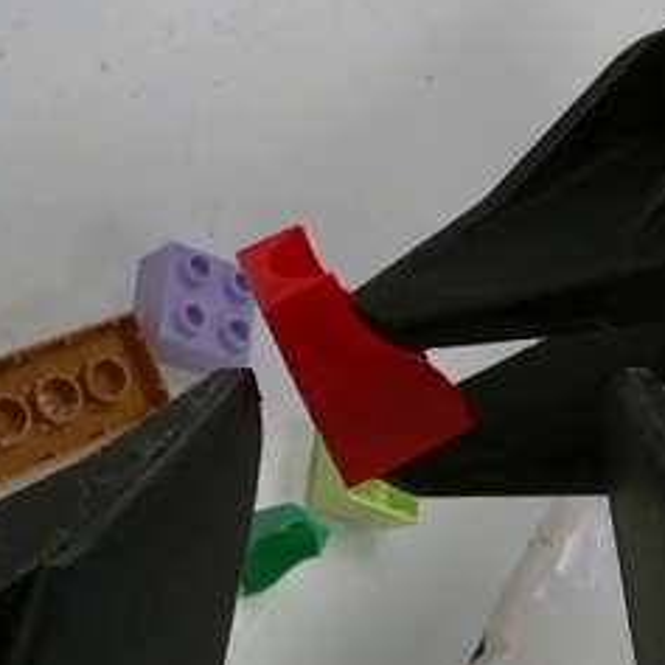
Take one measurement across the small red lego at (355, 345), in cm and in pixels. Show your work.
Real size ≈ 3.5 cm
Opposite edges: (297, 228), (413, 459)
Size in pixels = √((413 - 297)² + (459 - 228)²) = 258 px
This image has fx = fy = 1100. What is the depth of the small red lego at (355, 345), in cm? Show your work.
Distance from the camera = focal length · real size / size in pixels = 1100 · 3.5 / 258 = 14.9 cm
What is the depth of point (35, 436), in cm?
29.2
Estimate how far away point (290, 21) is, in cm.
42.2
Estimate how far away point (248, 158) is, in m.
0.385
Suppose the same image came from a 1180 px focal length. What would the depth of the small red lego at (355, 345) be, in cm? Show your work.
Distance from the camera = focal length · real size / size in pixels = 1180 · 3.5 / 258 = 16.0 cm
